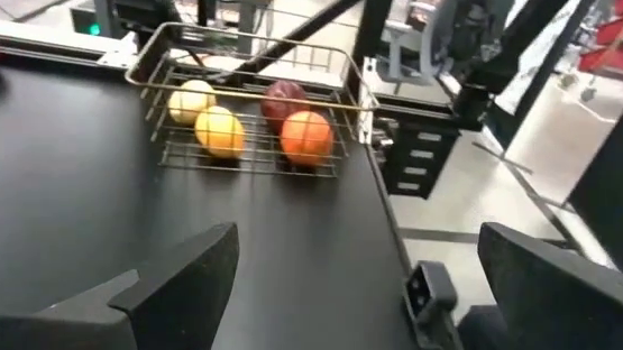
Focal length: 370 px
Query: Is the yellow fruit at (219, 128) at a distance of less than 0.2 meters from the tips of the gripper fingers?
Options: No | Yes
Result: No
Query: what's the forward distance to the orange-yellow fruit at (307, 134) from the fingertips along the gripper's pointing direction
Options: 1.37 meters | 2.61 meters | 0.38 meters | 0.72 meters
Result: 0.38 meters
Query: Should the hand be moved left or right to match up with the orange-yellow fruit at (307, 134)?
Options: right | left
Result: left
